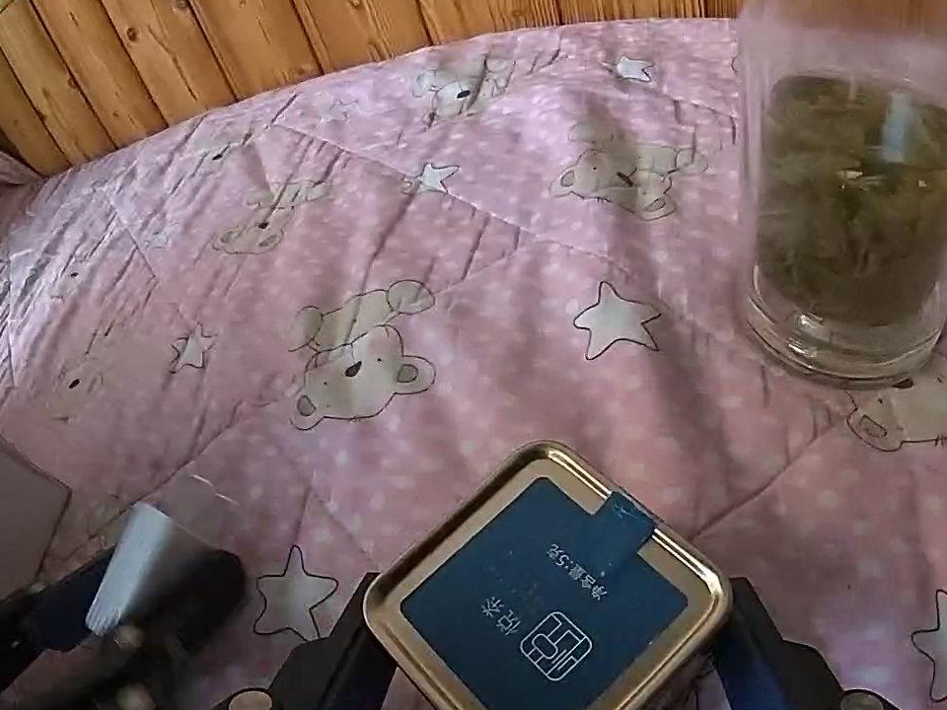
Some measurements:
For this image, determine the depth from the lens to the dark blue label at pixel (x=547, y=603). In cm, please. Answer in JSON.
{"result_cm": 9.3}
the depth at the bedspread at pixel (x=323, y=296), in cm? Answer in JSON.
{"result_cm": 23.0}
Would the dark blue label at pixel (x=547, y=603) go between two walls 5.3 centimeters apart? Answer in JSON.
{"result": true}
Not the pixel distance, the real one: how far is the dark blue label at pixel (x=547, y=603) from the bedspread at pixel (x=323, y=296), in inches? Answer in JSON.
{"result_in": 7.3}
